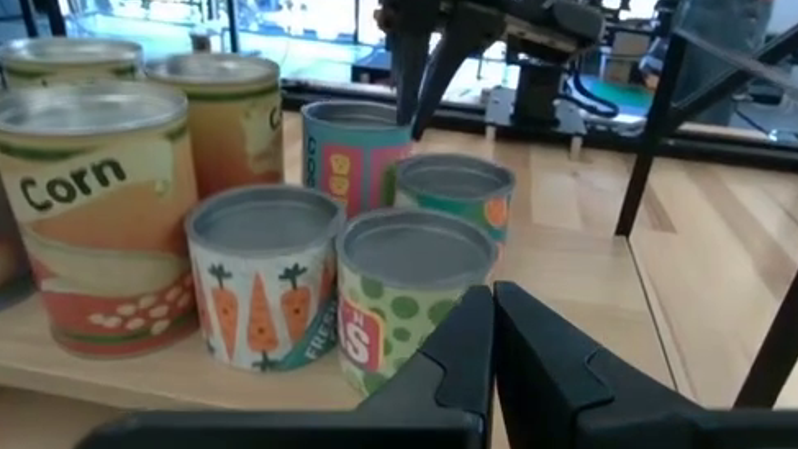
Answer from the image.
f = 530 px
Let me know the depth of the pale wooden shelf seen at (x=61, y=364).
1. 0.102m
2. 0.218m
3. 0.318m
4. 0.149m
Answer: 2
How long is the tall Corn can seen at (x=84, y=217) at its longest point?
1. 0.022m
2. 0.118m
3. 0.067m
4. 0.039m
Answer: 2
Give me the range from the camera to the tall Corn can seen at (x=84, y=217).
1. 0.194m
2. 0.095m
Answer: 1
